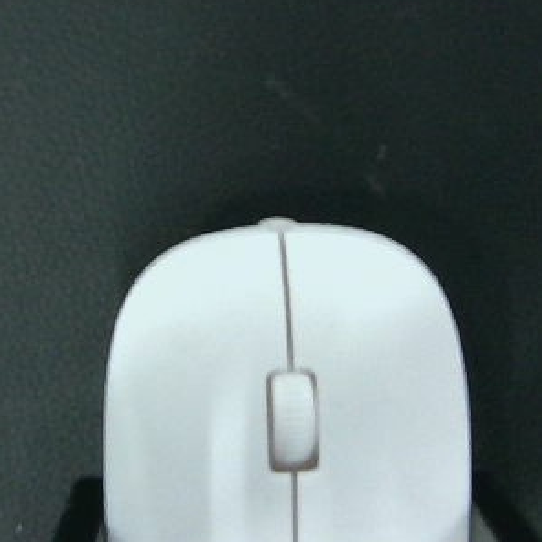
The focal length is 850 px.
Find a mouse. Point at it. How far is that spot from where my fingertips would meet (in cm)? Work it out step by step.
Where the fingertips would meet: at (282, 517), depth ≈ 16.0 cm
Mouse: at (286, 449), depth ≈ 12.9 cm
Ahead = object depth - fingertip depth = 12.9 - 16.0 = -3.1 cm
Right of the fingertips ≈ -0.2 cm
Down from the fingertips ≈ -2.1 cm
Total distance = sqrt(ahead^2 + right^2 + down^2) = sqrt((-3.1)^2 + (-0.2)^2 + (-2.1)^2) = 3.7 cm
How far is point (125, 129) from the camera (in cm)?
14.3
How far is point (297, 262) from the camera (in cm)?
13.1
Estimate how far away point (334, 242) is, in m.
0.132
